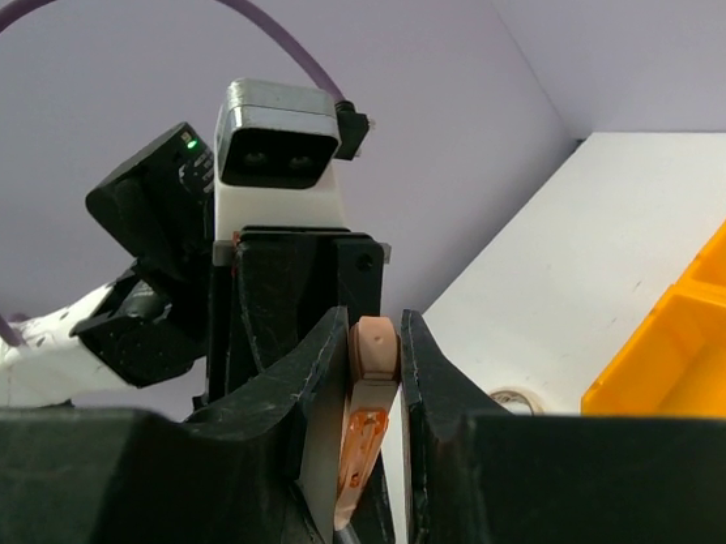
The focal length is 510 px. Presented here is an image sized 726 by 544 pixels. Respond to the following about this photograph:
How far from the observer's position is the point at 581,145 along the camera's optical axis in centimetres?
83.9

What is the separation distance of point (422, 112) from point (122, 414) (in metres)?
0.838

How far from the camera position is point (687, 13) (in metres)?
0.561

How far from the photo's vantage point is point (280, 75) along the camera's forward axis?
0.729 meters

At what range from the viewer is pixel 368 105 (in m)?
0.788

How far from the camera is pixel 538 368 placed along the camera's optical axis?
1.929 ft

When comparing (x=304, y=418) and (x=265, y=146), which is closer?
(x=304, y=418)

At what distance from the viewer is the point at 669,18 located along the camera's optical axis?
0.585m

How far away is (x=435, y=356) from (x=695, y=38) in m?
0.679

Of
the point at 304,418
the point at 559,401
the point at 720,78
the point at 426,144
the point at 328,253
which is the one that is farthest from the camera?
the point at 426,144

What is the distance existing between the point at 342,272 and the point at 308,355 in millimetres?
106

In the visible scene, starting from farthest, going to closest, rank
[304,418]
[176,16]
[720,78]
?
[176,16]
[720,78]
[304,418]

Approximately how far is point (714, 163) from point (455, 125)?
0.389 m

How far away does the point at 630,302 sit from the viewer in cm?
56.0

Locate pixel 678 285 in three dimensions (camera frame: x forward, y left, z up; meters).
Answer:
(0.442, -0.284, -0.012)

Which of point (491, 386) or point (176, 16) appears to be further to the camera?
point (176, 16)

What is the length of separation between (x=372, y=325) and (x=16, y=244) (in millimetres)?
678

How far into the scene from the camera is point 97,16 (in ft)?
2.078

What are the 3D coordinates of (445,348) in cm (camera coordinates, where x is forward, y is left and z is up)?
(72.5, -11.8, -10.9)

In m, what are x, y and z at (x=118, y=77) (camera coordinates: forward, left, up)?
(0.657, 0.310, 0.247)

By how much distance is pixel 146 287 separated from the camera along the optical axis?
0.304m

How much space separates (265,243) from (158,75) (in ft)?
1.881

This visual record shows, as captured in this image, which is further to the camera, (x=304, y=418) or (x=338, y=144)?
(x=338, y=144)
